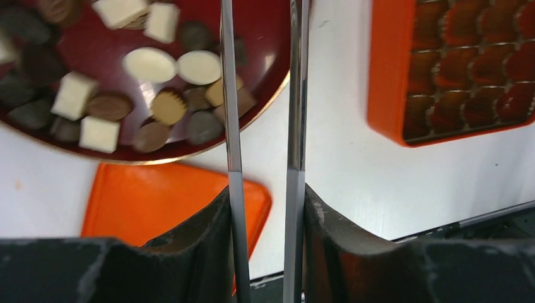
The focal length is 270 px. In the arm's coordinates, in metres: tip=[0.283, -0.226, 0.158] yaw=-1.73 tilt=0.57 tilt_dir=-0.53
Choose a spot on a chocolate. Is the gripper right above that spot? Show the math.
Chocolate: pixel (205, 127)
Where the gripper would land: (237, 122)
Gap right in the image ≈ -0.033 m
Gap up in the image ≈ 0.001 m
Image right, in the arm's axes = (cos(yaw), sin(yaw)) = (cos(-1.73), sin(-1.73)) = (-0.159, -0.987)
Image up, in the arm's axes = (-sin(yaw), cos(yaw)) = (0.987, -0.159)
Move = gap right * image right + gap up * image up = -0.033 * (-0.159, -0.987) + 0.001 * (0.987, -0.159) = (0.006, 0.032) m
New position = tip + move = (0.283, -0.226) + (0.006, 0.032) = (0.289, -0.194) m
Distance to move = sqrt(0.006^2 + 0.032^2) = 0.033 m
Lined up (within 0.02 m)? 0.033 >= 0.02, so no
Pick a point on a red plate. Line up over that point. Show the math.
Red plate: pixel (93, 47)
Where the gripper would land: (237, 122)
Gap right in the image ≈ -0.118 m
Gap up in the image ≈ 0.073 m
Image right, in the arm's axes = (cos(yaw), sin(yaw)) = (cos(-1.73), sin(-1.73)) = (-0.159, -0.987)
Image up, in the arm's axes = (-sin(yaw), cos(yaw)) = (0.987, -0.159)
Move = gap right * image right + gap up * image up = -0.118 * (-0.159, -0.987) + 0.073 * (0.987, -0.159) = (0.091, 0.105) m
New position = tip + move = (0.283, -0.226) + (0.091, 0.105) = (0.374, -0.121) m
Distance to move = sqrt(0.091^2 + 0.105^2) = 0.139 m
Already lined up (within 0.02 m)? 0.139 >= 0.02, so no
